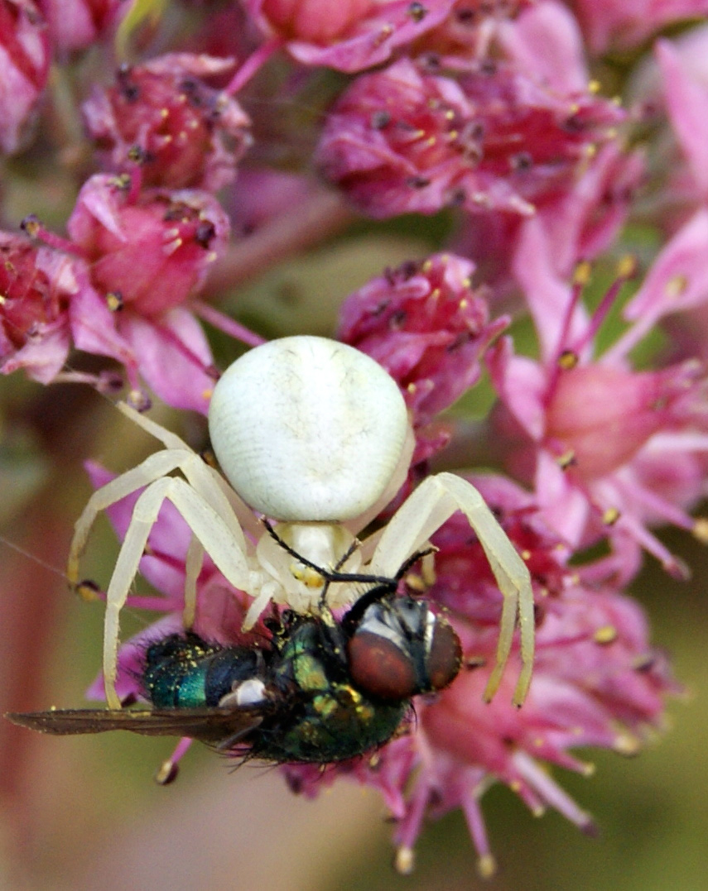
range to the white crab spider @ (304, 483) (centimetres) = 5.1
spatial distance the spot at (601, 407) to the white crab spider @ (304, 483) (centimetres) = 1.3
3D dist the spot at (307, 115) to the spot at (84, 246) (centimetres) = 1.0
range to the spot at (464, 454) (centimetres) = 6.2
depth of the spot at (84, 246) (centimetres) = 5.4
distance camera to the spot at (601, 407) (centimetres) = 6.1
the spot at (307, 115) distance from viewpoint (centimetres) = 6.1
